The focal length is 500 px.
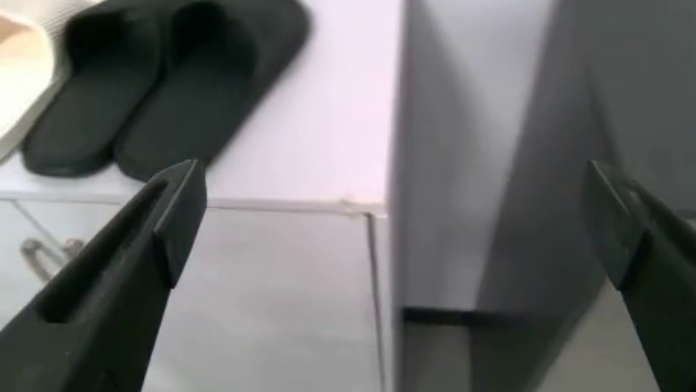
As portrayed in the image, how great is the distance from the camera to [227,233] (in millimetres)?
363

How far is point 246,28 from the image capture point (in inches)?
15.21

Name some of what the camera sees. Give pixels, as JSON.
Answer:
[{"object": "black slippers", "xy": [166, 73]}]

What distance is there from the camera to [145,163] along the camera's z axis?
343 mm

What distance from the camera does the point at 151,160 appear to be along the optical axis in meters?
0.34

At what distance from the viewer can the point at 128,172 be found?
343mm

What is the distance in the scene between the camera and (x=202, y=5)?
15.48 inches

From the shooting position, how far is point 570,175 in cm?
41.4
